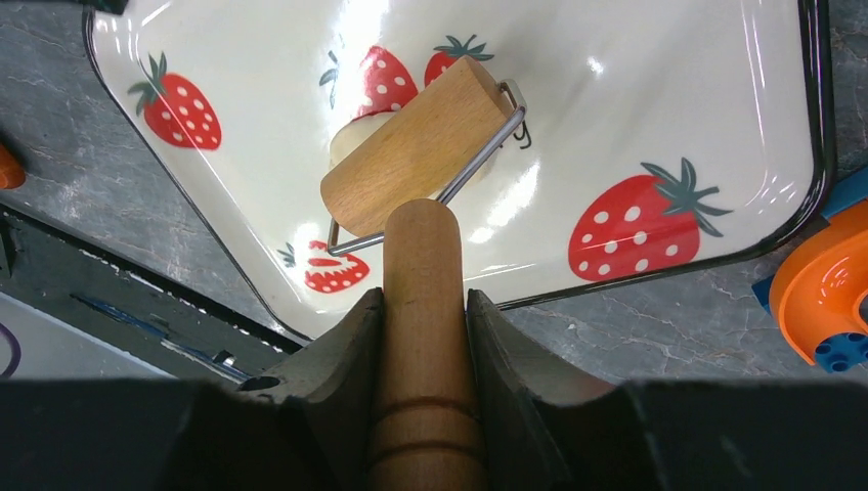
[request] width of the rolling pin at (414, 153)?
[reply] approx. 3.8 cm
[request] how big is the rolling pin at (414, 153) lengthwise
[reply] approx. 9.6 cm
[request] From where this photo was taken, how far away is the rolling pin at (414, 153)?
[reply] approx. 19.4 cm
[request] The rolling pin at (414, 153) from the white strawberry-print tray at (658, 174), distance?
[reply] approx. 13.6 cm
